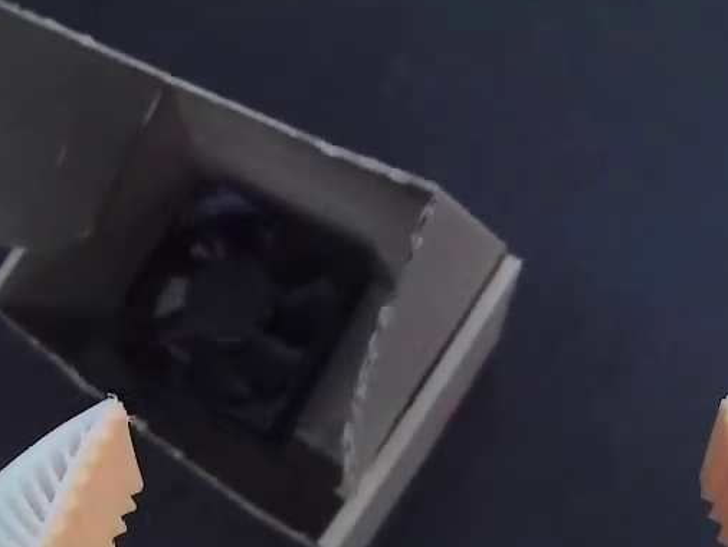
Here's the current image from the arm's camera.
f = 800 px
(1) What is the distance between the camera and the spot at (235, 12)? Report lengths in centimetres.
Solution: 46.7
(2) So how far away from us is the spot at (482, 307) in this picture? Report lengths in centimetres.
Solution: 28.3
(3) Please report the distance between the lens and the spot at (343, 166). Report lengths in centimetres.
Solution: 29.9
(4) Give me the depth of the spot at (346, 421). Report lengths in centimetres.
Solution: 34.9
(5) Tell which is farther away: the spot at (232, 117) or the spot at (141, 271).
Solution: spot at (141, 271)
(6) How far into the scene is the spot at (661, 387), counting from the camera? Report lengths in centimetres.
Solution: 34.8
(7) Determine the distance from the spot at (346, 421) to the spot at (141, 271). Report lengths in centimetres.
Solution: 12.3
